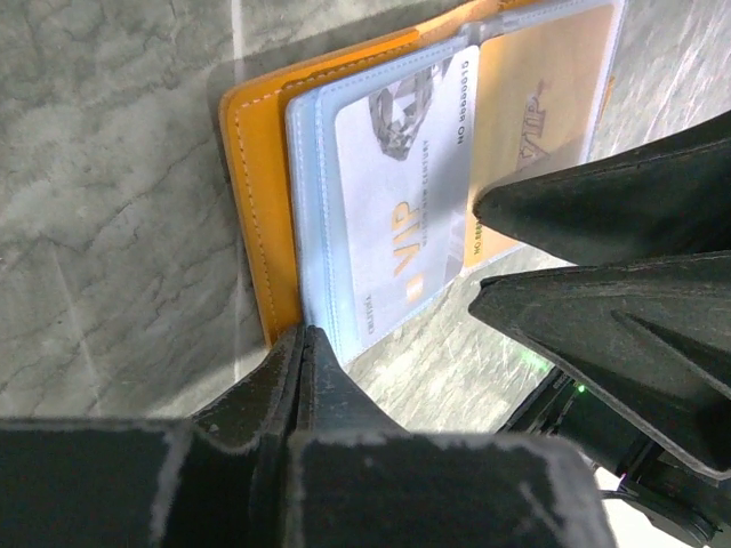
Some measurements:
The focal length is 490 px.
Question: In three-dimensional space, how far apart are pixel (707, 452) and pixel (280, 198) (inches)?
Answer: About 5.3in.

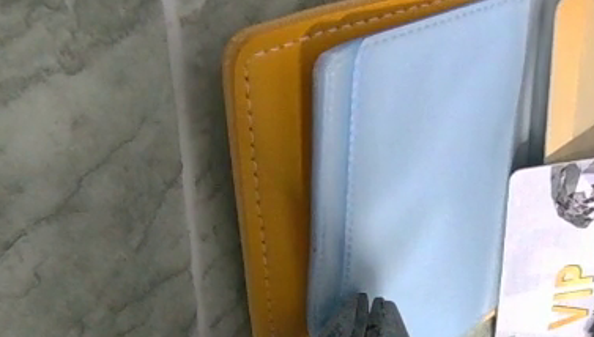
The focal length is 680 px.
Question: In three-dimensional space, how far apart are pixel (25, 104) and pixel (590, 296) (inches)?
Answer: About 6.2in.

